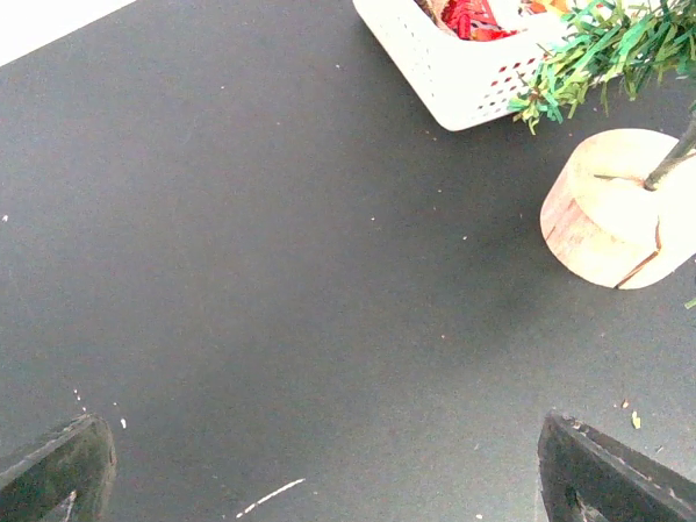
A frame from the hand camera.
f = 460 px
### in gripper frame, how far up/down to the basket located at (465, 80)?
Move the gripper 6.2 centimetres up.

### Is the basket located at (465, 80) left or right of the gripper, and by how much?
Roughly 8.9 centimetres right.

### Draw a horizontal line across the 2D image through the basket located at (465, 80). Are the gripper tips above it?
No.

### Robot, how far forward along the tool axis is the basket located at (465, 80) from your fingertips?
Approximately 25.9 centimetres.

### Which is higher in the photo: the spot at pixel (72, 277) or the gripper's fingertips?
The spot at pixel (72, 277) is higher in the photo.

